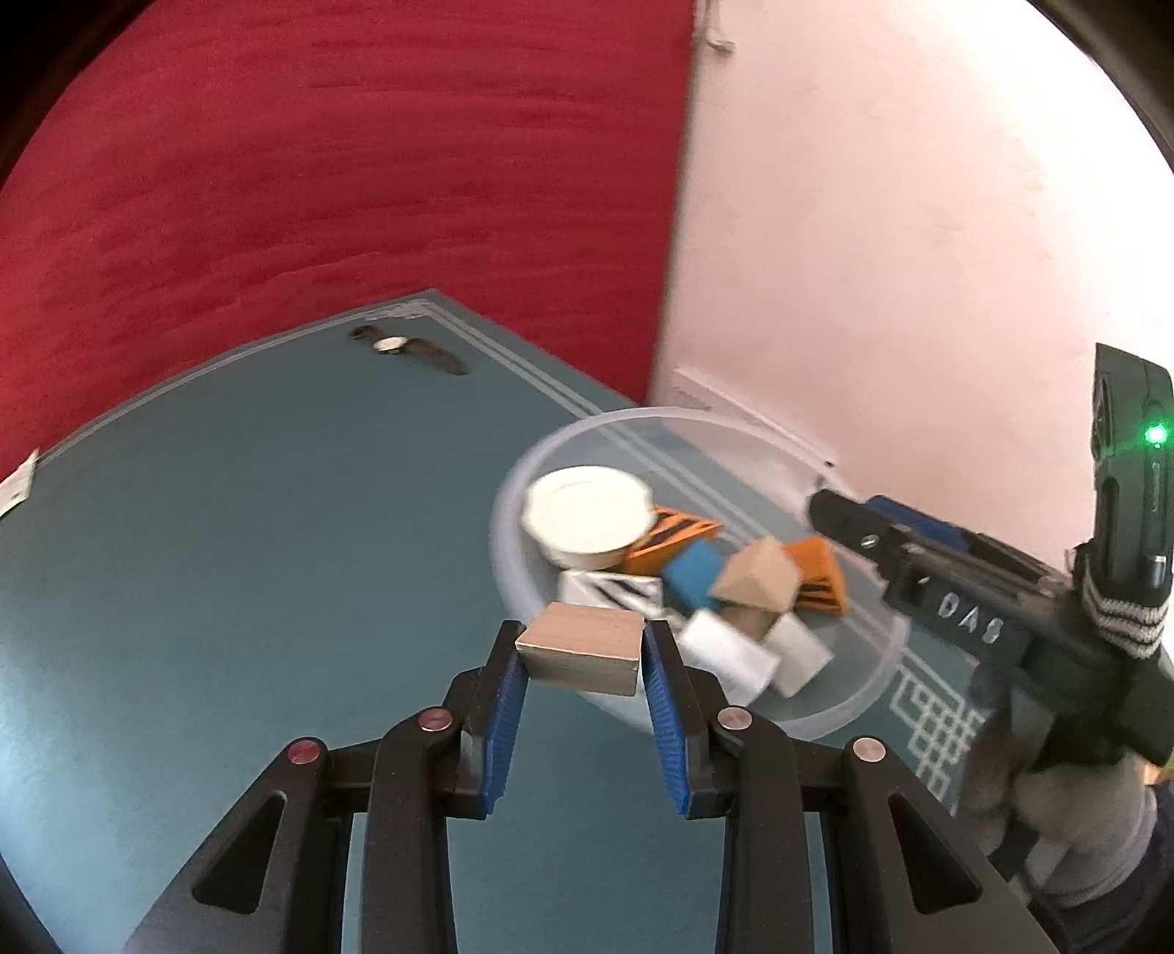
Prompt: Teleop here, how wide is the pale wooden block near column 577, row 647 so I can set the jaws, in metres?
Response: 0.030 metres

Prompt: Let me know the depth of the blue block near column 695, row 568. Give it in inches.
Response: 8.3 inches

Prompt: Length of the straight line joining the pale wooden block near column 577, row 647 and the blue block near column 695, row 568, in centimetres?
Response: 11.6 centimetres

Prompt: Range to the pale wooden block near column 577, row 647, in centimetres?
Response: 10.7 centimetres

